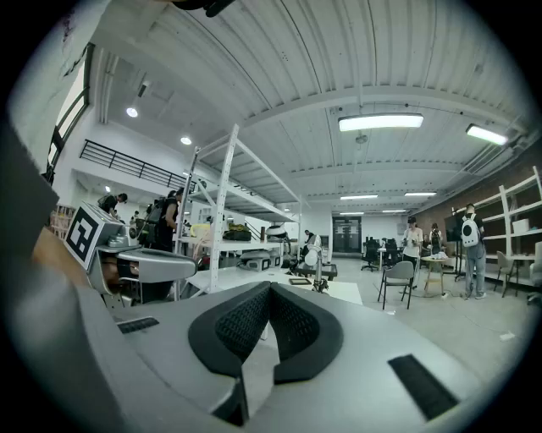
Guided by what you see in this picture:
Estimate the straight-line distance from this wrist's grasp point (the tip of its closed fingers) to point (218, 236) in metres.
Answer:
0.77

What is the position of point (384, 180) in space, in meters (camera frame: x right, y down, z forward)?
(3.461, -1.091, 3.045)

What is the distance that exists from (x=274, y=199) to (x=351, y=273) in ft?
11.65

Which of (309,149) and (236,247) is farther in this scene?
(309,149)

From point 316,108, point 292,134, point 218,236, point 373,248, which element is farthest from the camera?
point 373,248

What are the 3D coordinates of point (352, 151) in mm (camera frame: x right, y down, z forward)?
(1713, -1357, 2242)

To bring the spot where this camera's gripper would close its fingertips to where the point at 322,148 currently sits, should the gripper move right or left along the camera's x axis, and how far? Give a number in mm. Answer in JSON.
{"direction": "right", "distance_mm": 1053}

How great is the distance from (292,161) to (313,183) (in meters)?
1.39

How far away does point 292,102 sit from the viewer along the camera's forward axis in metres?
1.37

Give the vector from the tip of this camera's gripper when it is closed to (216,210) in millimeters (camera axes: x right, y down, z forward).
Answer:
(-354, -94, 697)

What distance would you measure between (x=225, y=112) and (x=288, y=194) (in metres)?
1.71

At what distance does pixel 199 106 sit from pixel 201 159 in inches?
46.23

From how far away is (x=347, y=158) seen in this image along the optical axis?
249.9cm

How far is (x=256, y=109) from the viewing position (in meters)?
1.58

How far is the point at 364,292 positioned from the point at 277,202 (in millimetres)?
2733

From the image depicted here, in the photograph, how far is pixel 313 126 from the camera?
181.1cm

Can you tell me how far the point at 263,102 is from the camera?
4.800ft

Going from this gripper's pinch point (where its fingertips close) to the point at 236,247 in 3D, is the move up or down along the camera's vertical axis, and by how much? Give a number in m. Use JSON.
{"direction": "down", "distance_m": 0.183}

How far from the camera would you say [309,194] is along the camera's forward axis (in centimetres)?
497.1

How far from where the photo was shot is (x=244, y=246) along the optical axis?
103.3 centimetres

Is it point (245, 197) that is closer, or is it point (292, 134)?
point (245, 197)

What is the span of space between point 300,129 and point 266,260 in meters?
2.18

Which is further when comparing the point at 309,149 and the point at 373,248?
the point at 373,248

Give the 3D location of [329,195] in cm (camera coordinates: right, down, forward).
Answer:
(228.3, -81.2, 473.6)

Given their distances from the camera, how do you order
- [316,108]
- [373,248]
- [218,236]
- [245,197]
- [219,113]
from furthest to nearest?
[373,248], [219,113], [316,108], [245,197], [218,236]

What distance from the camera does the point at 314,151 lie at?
245.8cm

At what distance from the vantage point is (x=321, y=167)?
9.836ft
